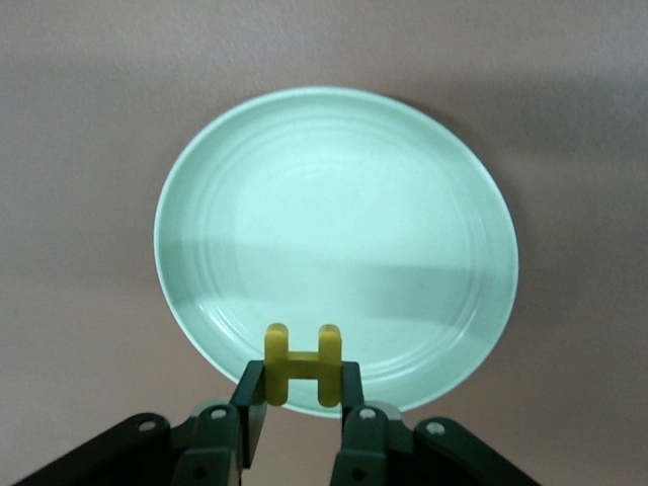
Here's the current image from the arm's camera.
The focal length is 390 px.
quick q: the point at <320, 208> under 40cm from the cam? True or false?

true

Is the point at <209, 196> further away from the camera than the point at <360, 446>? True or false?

true

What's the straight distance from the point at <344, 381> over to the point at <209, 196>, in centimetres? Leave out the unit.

13.4

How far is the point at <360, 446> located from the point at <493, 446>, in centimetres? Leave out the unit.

22.8

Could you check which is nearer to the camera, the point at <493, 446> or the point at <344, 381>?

point at <344, 381>

